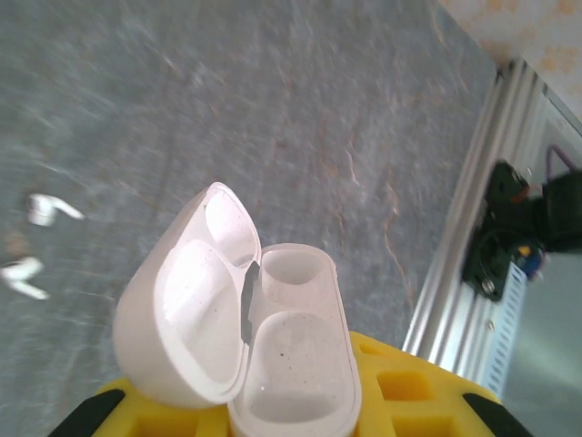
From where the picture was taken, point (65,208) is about 0.27 m away.
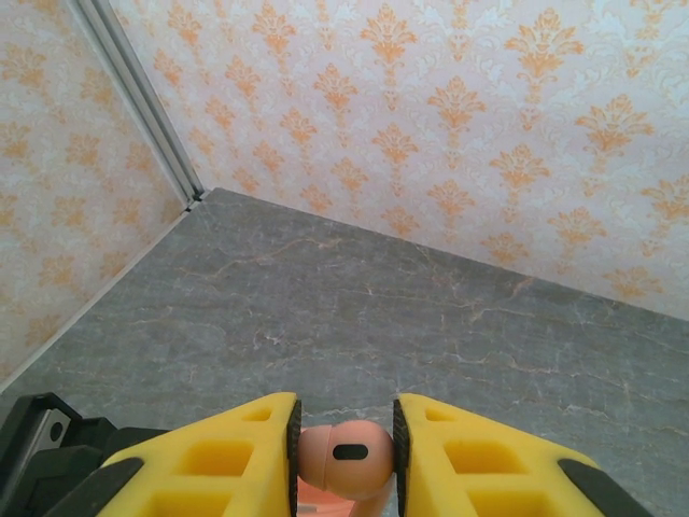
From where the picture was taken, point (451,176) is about 0.49 m away.
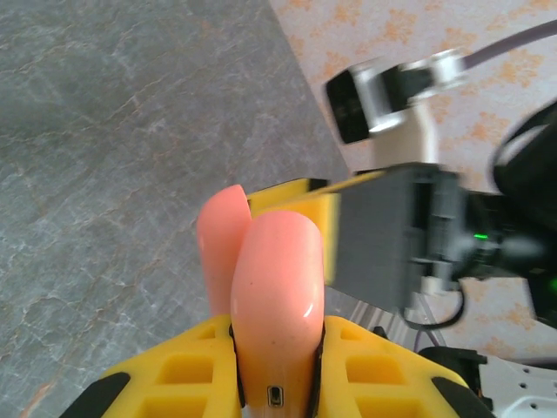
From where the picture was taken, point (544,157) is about 0.18 m away.
